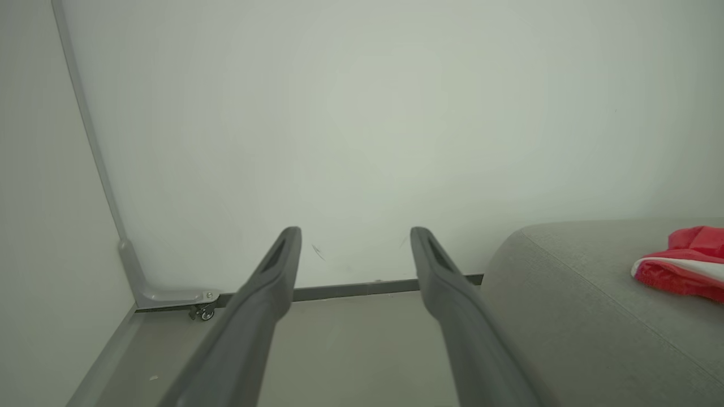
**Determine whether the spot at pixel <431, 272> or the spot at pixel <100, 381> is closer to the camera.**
The spot at pixel <431, 272>

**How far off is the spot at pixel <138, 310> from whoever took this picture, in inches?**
28.9 in

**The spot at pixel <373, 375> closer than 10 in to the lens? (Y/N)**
N

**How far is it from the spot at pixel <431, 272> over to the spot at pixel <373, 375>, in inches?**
26.5 in

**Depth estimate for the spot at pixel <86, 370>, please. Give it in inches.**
19.7 in

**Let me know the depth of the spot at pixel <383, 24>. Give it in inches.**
23.6 in

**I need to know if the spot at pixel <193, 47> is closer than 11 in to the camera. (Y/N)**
N

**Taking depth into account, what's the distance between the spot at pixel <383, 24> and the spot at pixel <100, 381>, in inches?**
39.1 in

